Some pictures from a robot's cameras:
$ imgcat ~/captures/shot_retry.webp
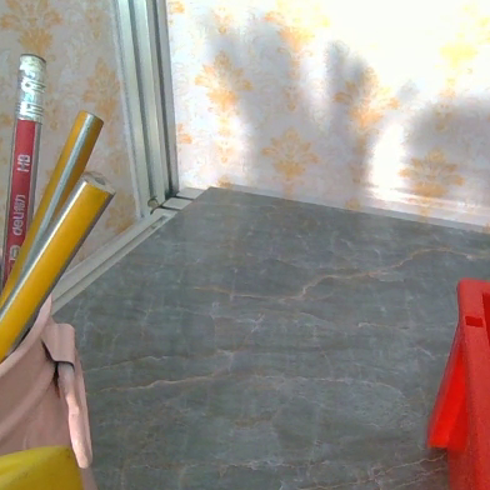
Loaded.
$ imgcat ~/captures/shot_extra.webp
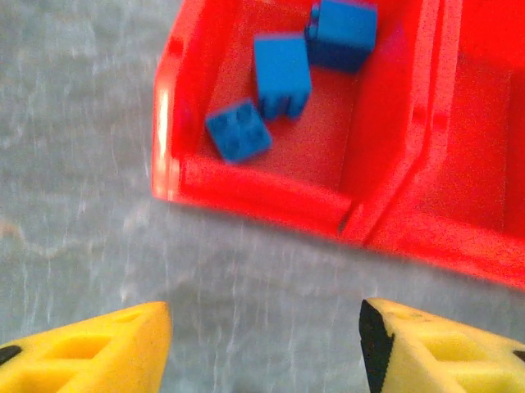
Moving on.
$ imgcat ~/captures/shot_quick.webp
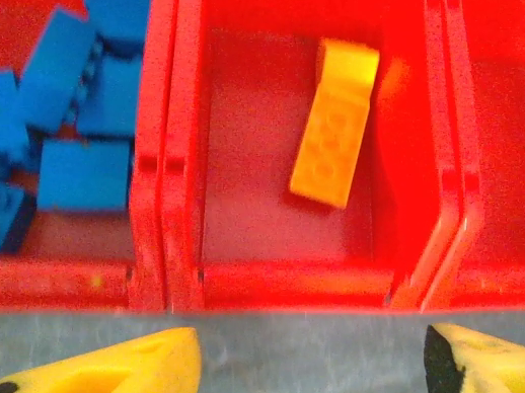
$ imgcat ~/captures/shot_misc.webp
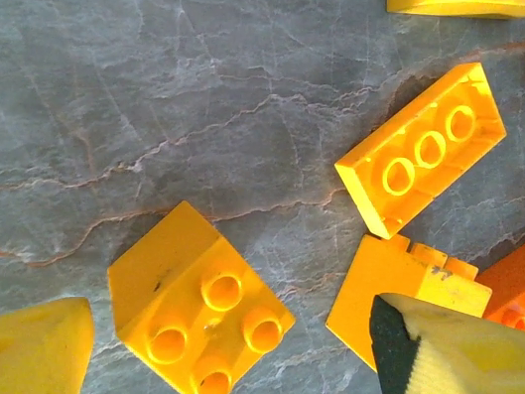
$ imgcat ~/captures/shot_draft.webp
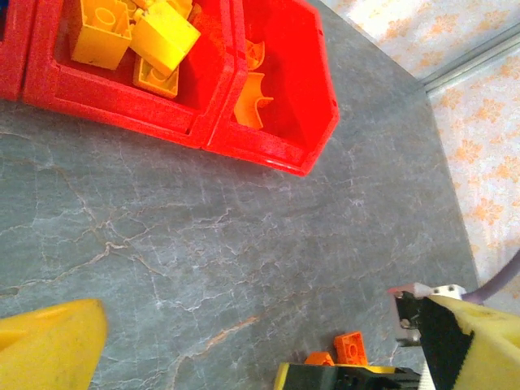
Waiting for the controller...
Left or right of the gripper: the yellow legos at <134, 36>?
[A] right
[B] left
[B]
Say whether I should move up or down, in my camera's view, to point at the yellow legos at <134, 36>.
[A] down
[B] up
[B]
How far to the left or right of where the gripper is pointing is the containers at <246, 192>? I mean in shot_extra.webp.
Left: 0.3 inches.
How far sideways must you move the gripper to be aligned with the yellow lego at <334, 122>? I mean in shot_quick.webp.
Right: 0.5 inches.
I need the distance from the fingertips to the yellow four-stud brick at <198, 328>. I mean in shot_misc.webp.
0.4 inches.
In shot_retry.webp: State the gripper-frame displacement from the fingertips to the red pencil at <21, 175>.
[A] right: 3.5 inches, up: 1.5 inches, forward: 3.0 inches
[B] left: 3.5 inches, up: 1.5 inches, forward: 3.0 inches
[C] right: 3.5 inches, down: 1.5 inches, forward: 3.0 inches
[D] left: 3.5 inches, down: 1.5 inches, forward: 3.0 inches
[B]
